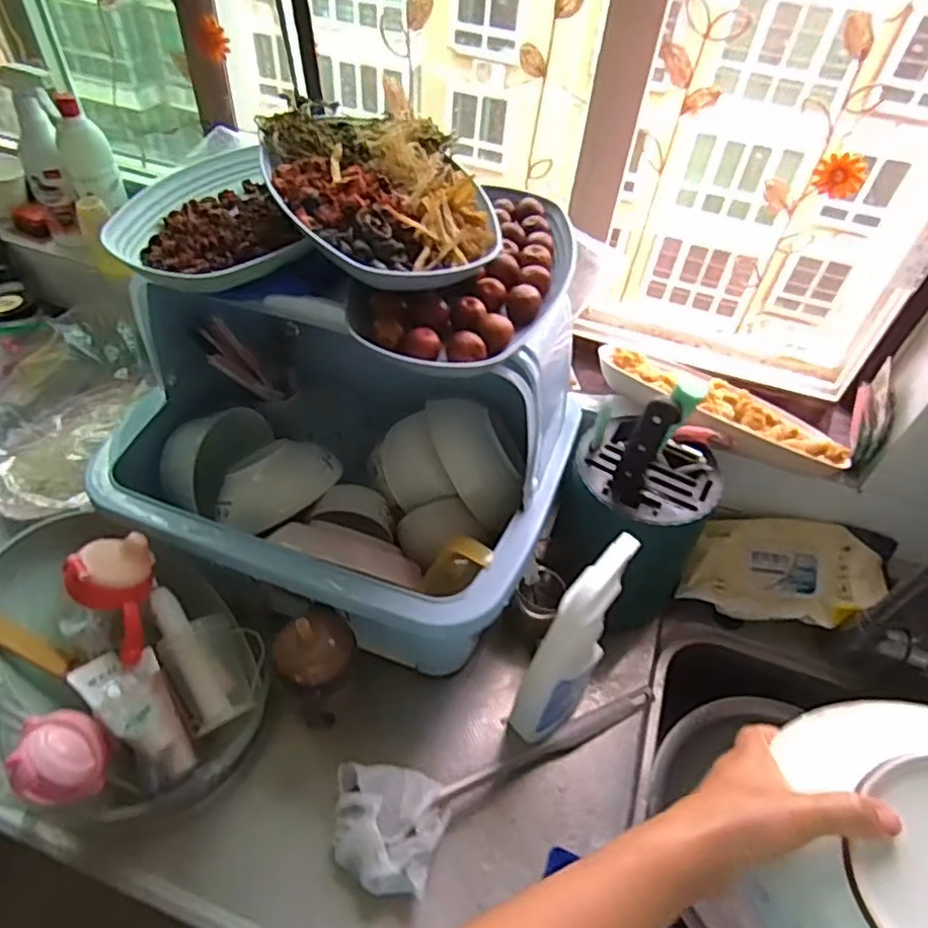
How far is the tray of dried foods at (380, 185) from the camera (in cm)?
56.7
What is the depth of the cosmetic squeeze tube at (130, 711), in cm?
57.4
